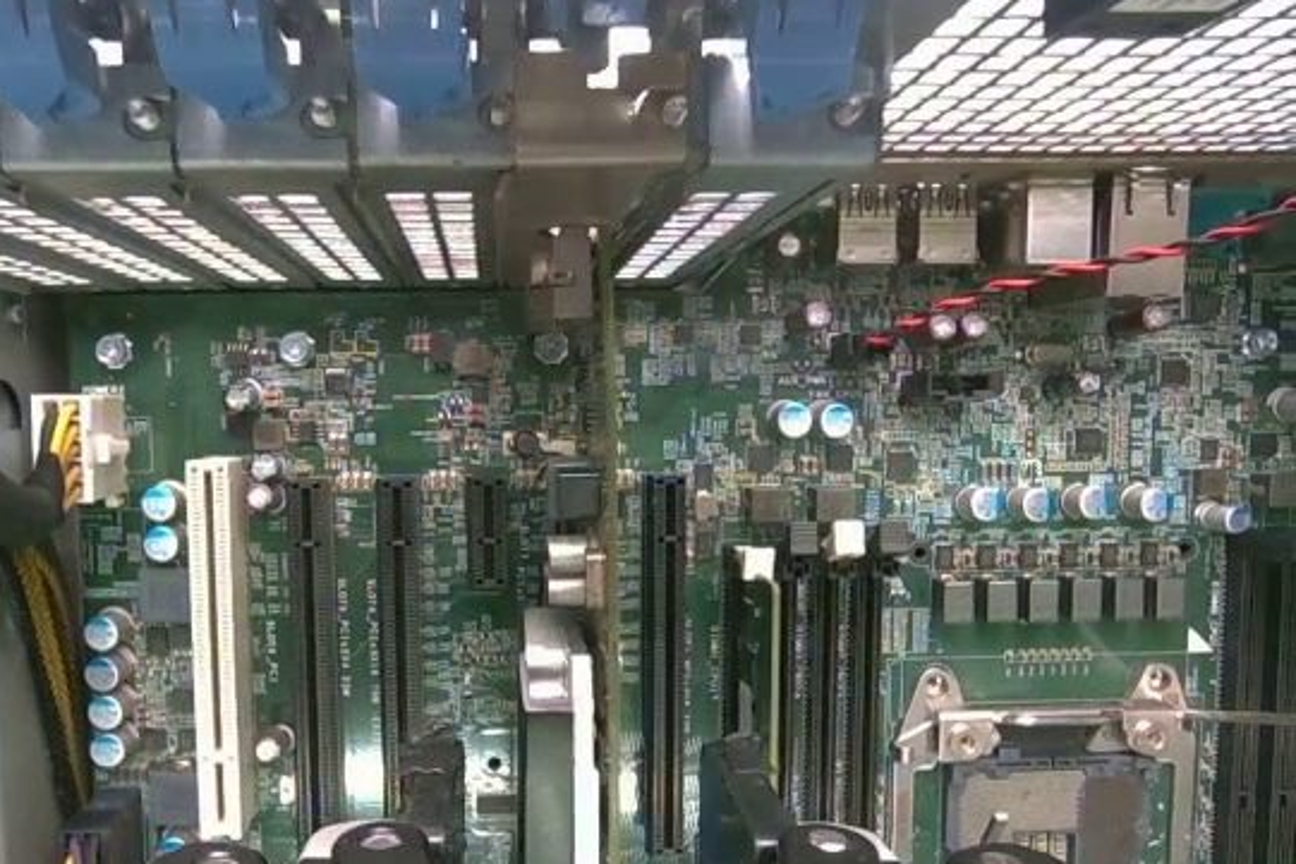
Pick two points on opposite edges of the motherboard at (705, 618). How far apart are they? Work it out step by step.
Actual span ~ 27.2 cm
Endpoints: (89, 674), (1227, 571)
Span in the image = sqrt((1227 - 89)**2 + (674 - 571)**2) = 1143 px
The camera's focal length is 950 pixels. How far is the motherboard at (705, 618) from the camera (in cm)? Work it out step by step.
Distance from the camera = focal length * actual span / span in the image = 950 * 27.2 / 1143 = 22.6 cm
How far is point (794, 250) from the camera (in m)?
0.208
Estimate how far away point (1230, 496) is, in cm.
22.6
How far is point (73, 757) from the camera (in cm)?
21.5
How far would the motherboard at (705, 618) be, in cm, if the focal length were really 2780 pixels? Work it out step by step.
Distance from the camera = focal length * actual span / span in the image = 2780 * 27.2 / 1143 = 66.2 cm
